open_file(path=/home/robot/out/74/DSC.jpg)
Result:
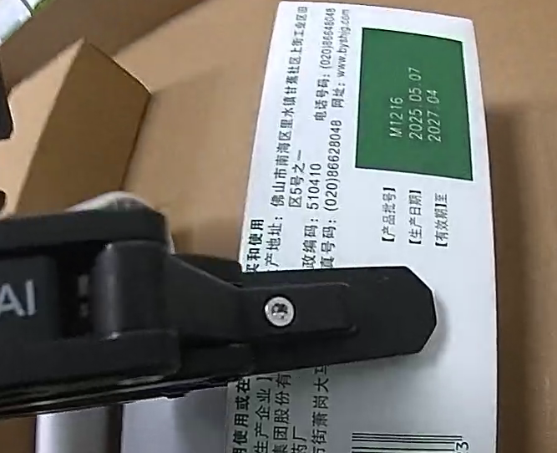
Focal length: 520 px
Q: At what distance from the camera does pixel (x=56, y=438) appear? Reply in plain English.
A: I'd say 17.3 cm.
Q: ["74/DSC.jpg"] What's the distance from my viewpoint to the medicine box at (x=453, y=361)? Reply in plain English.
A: Estimated at 10.6 cm.
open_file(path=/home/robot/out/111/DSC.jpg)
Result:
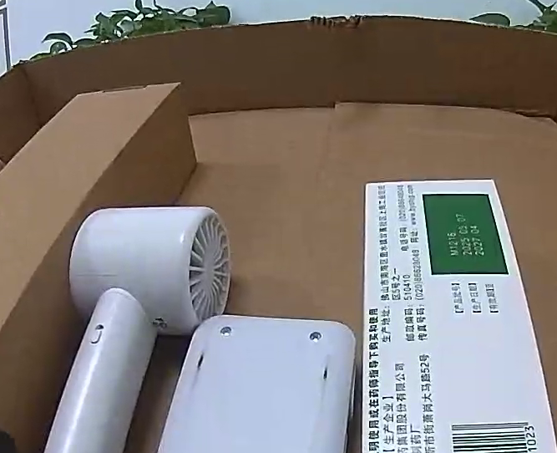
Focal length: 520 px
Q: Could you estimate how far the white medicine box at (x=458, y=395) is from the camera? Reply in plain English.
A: It's about 12.5 cm away.
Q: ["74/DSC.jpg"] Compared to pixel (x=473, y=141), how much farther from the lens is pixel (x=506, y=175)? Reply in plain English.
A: Something like 3.3 cm.
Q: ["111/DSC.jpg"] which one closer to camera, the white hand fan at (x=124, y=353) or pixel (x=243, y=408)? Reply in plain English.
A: The closer one is pixel (x=243, y=408).
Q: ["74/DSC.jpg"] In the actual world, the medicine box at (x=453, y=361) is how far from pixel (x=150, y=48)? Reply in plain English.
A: About 29.9 cm apart.
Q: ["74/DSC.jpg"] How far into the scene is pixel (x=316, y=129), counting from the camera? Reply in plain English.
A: It's about 12.8 cm away.
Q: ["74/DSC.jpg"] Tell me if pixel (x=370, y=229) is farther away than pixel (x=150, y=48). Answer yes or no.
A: No
